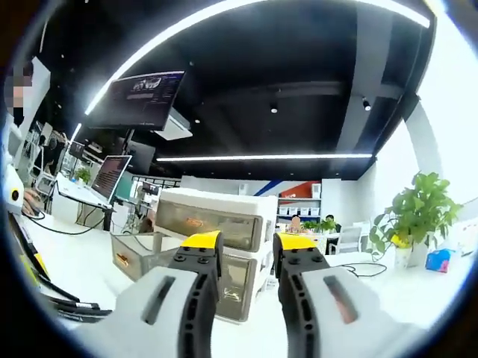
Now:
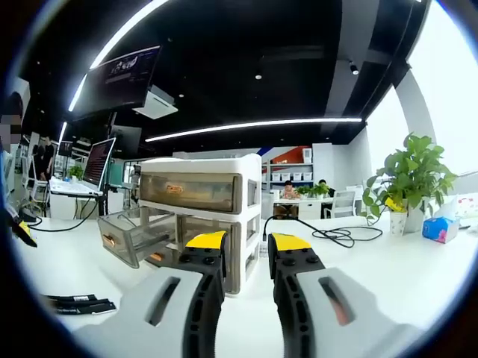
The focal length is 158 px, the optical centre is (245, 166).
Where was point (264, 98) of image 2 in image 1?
[278, 131]
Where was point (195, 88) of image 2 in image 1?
[211, 115]
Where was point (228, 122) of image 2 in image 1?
[241, 153]
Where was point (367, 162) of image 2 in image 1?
[375, 198]
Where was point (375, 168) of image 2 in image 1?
[382, 206]
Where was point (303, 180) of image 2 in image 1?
[310, 215]
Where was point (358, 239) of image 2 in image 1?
[362, 274]
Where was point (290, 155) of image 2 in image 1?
[299, 189]
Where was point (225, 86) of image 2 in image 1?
[240, 116]
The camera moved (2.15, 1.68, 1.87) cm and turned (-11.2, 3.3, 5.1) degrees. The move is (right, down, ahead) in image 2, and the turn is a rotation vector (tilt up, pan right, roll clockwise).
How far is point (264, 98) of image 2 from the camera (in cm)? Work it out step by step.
Same point in image 1: (278, 131)
Lens distortion: too large to triangulate
Depth: about 316.4 cm
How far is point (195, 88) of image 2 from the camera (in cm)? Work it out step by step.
Same point in image 1: (211, 115)
Lens distortion: too large to triangulate
Depth: about 282.2 cm
